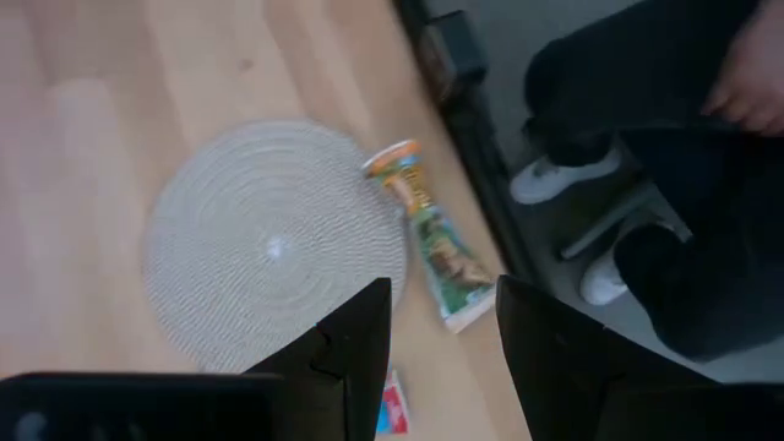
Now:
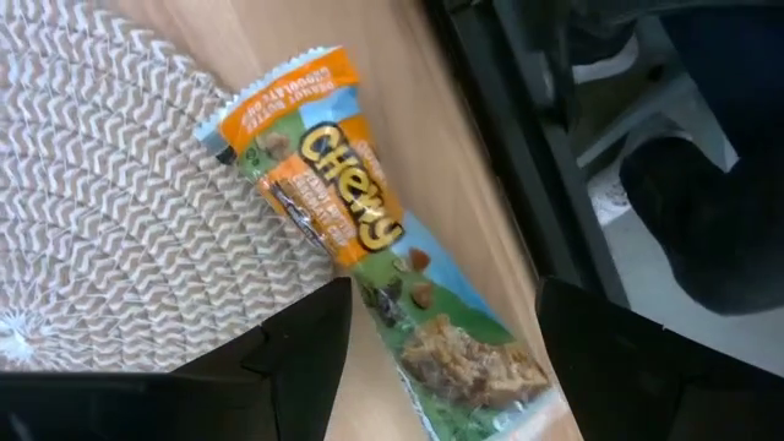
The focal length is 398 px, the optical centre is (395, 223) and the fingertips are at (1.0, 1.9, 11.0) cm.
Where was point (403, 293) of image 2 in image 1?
[430, 225]
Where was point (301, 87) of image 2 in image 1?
[398, 152]
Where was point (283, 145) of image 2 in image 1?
[395, 171]
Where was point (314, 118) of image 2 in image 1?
[405, 162]
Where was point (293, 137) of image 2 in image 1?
[398, 169]
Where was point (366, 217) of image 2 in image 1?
[420, 196]
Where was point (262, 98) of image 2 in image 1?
[388, 155]
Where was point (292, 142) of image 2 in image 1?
[398, 171]
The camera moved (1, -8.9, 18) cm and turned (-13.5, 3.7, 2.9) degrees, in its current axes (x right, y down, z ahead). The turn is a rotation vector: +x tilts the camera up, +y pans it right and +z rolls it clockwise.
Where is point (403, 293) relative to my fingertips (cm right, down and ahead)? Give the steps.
Match in image 1: (430, 225)
Lens distortion: small
With the camera's turn undone = (430, 225) rotated by (13.5, -3.7, -2.9) degrees = (402, 129)
Disparity in y = 129 - 293 = -164 px
Pixels from centre = 129 - 223 = -94 px
Depth = (focal length * move down - pixels from centre * move ahead) / disparity = (398 * (-8.9) - (-94) * 18) / (-164) = (-3542.2 - (-1692)) / (-164) = -1850.2 / (-164) = 11.3 cm
Right of the camera = (x - centre x) * depth / focal length = (403 - 395) * 11.3 / 398 = 0.2 cm
Down from the camera = (y - centre y) * depth / focal length = (293 - 223) * 11.3 / 398 = 2.0 cm
From the fingertips = (right, down, depth) - fingertips = (0.2, 2.0, 11.3) - (1.0, 1.9, 11.0) = (-0.8, 0.1, 0.3) cm
Would closing now pinch that exact spot? yes
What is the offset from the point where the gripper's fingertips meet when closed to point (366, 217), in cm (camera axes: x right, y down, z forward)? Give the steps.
Match in image 1: (420, 196)
Lens distortion: small
With the camera's turn undone = (420, 196) rotated by (13.5, -3.7, -2.9) degrees = (391, 98)
Disparity in y = 98 - 217 = -119 px
Pixels from centre = 98 - 223 = -125 px
Depth = (focal length * move down - pixels from centre * move ahead) / disparity = (398 * (-8.9) - (-125) * 18) / (-119) = (-3542.2 - (-2250)) / (-119) = -1292.2 / (-119) = 10.9 cm
Right of the camera = (x - centre x) * depth / focal length = (366 - 395) * 10.9 / 398 = -0.8 cm
Down from the camera = (y - centre y) * depth / focal length = (217 - 223) * 10.9 / 398 = -0.2 cm
From the fingertips = (right, down, depth) - fingertips = (-0.8, -0.2, 10.9) - (1.0, 1.9, 11.0) = (-1.8, -2.1, -0.1) cm
Would closing now pinch that exact spot? no
